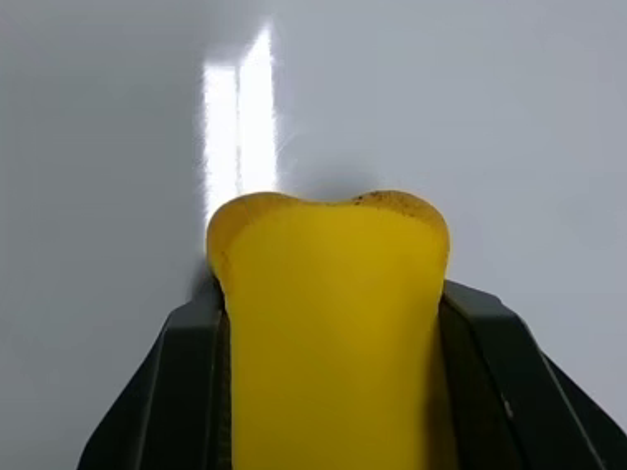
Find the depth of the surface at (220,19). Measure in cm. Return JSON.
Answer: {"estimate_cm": 11.7}
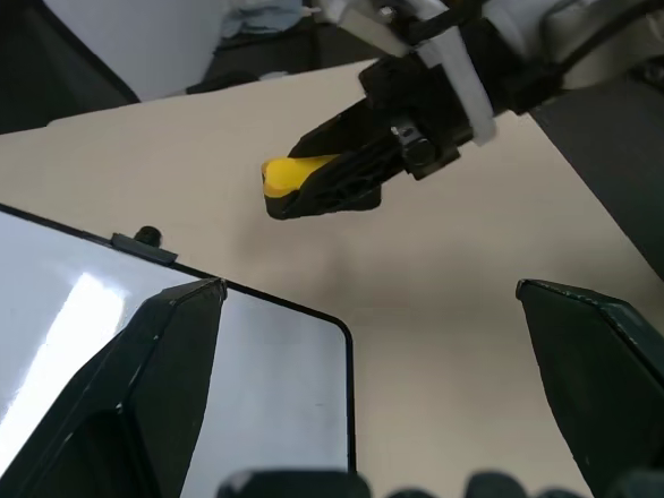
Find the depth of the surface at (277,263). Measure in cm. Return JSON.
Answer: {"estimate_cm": 31.6}
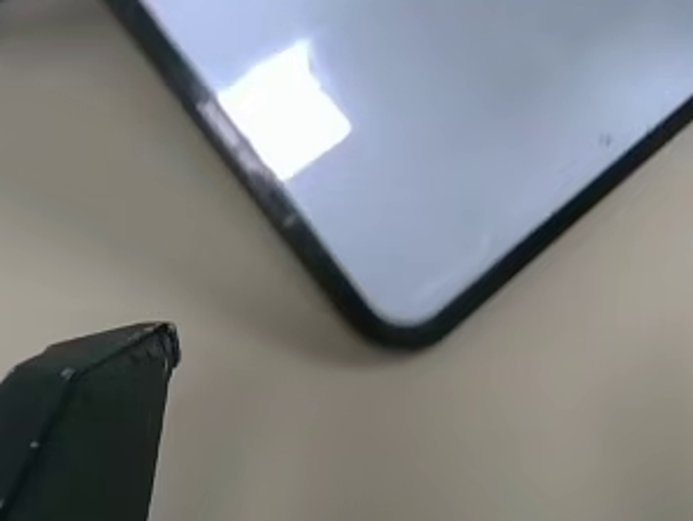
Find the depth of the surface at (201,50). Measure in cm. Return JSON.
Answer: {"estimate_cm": 16.0}
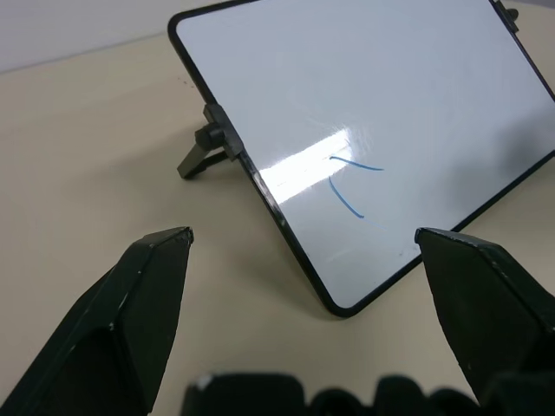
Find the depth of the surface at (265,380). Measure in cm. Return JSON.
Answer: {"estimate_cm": 5.0}
